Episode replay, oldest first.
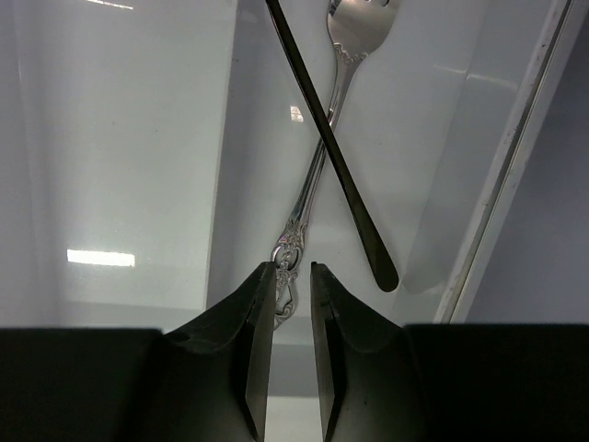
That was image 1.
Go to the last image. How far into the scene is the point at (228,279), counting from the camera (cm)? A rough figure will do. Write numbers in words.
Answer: Eighteen centimetres.
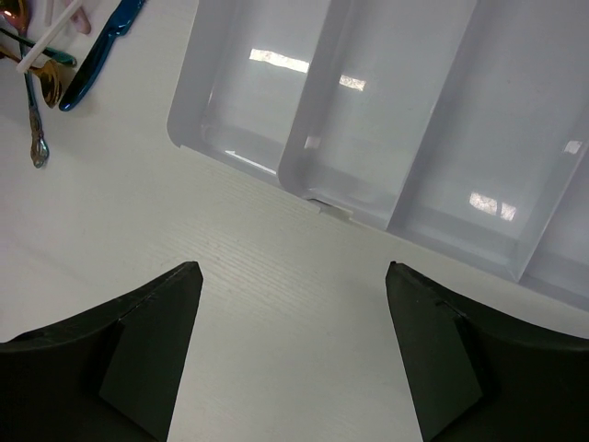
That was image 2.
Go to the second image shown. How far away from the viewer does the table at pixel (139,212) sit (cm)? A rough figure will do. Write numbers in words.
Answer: Thirty-four centimetres.
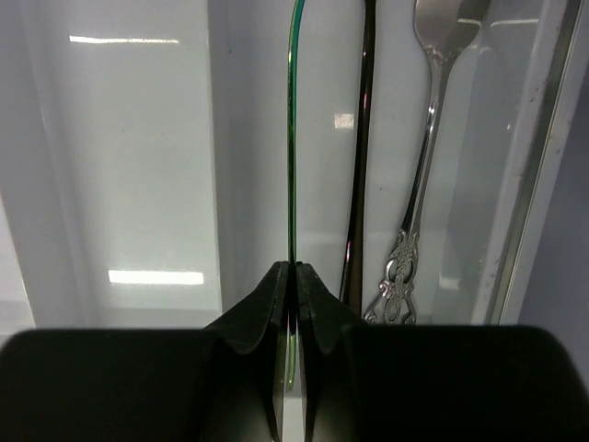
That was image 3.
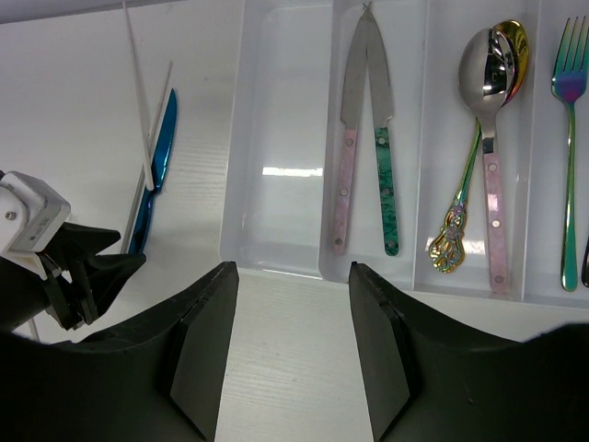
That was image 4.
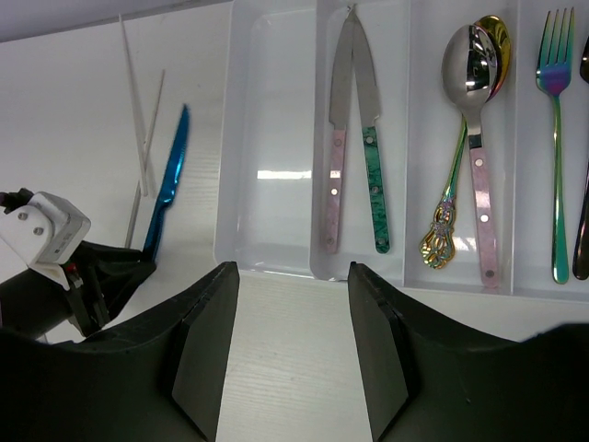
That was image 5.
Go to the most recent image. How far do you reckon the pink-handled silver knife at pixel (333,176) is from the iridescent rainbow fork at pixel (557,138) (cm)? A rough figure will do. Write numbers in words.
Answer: Eighteen centimetres.
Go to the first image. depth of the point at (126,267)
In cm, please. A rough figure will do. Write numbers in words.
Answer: Seventeen centimetres.
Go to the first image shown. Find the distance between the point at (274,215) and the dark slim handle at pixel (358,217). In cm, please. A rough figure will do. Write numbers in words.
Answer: Four centimetres.
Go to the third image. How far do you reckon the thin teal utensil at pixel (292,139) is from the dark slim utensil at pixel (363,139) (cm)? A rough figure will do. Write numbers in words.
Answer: Three centimetres.
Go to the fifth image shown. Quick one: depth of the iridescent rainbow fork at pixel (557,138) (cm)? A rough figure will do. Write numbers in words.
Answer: Twenty-nine centimetres.
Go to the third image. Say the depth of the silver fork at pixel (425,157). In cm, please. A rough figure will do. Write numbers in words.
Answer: Fifteen centimetres.
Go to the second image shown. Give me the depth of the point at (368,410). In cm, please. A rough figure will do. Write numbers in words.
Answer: Twenty-nine centimetres.
